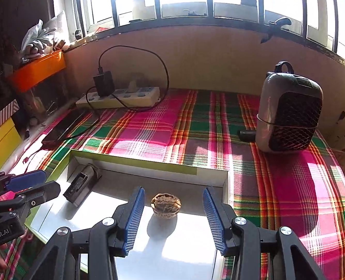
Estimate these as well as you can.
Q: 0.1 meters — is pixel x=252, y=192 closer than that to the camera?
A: Nope
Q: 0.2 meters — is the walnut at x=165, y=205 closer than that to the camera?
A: Yep
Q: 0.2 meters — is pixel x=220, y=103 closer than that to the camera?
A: Nope
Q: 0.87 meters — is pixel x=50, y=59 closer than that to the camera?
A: Yep
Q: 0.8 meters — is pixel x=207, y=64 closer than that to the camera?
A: Yep
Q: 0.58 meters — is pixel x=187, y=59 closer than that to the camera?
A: Yep
